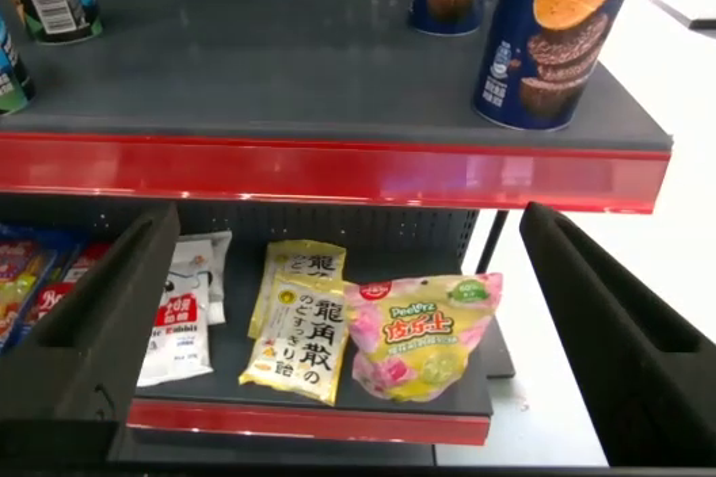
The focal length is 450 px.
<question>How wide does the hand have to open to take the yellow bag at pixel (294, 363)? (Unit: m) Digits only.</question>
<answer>0.119</answer>
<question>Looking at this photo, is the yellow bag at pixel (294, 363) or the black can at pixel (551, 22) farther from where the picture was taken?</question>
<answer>yellow bag</answer>
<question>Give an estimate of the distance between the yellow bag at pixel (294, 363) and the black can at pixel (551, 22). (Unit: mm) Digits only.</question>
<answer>498</answer>
